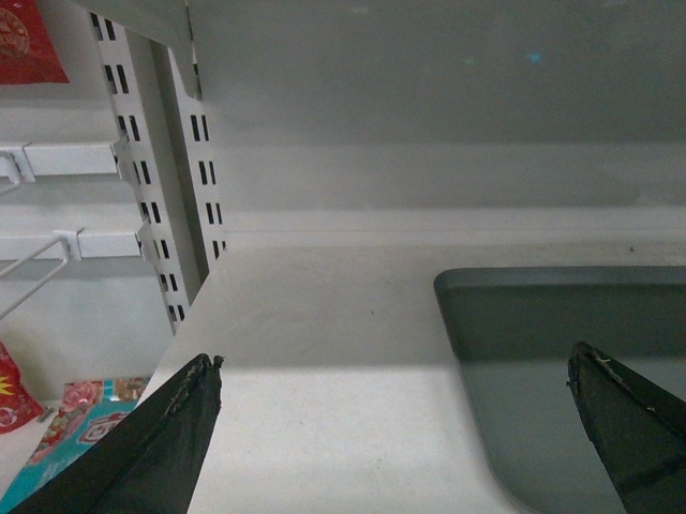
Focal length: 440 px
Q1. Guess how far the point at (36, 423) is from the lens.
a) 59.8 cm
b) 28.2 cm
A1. a

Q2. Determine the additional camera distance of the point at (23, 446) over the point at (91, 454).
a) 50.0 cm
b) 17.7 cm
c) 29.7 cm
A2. a

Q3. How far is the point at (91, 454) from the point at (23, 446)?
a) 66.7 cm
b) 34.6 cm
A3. a

